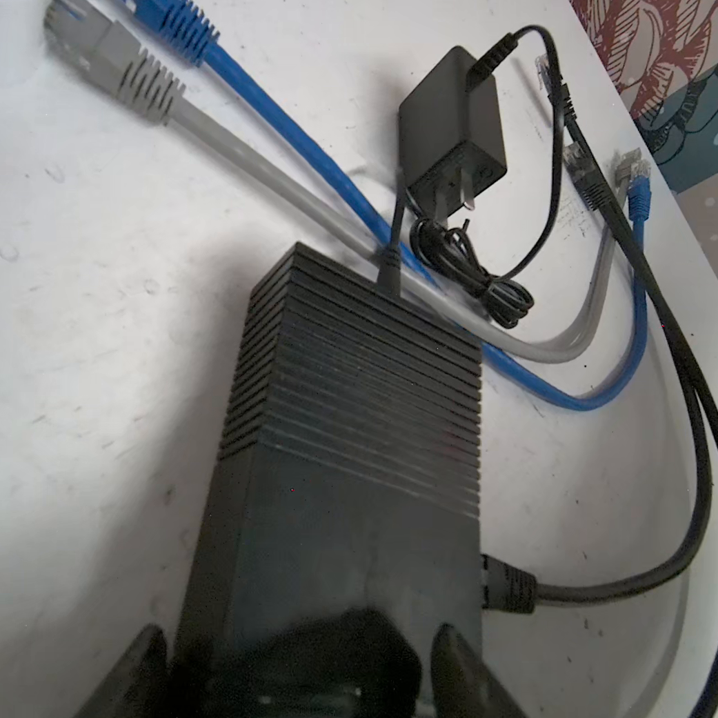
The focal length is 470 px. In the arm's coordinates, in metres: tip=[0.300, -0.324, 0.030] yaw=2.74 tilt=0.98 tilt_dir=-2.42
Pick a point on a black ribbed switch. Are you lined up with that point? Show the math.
Black ribbed switch: at (354, 406)
Where the gripper would land if it went straight down: (293, 649)
Error right in the picture ~ 0.012 m
Error up in the picture ~ 0.049 m
Picture right, in the arm's axes = (cos(yaw), sin(yaw)) = (cos(2.74), sin(2.74)) = (-0.920, 0.391)
Picture up, in the arm's axes = (-sin(yaw), cos(yaw)) = (-0.391, -0.920)
Move = error right * picture right + error up * picture up = 0.012 * (-0.920, 0.391) + 0.049 * (-0.391, -0.920) = (-0.030, -0.040) m
New position = tip + move = (0.300, -0.324) + (-0.030, -0.040) = (0.270, -0.364) m
Length of the move = sqrt((-0.030)**2 + (-0.040)**2) = 0.050 m
Lined up (within 0.02 m)? 0.050 >= 0.02, so no
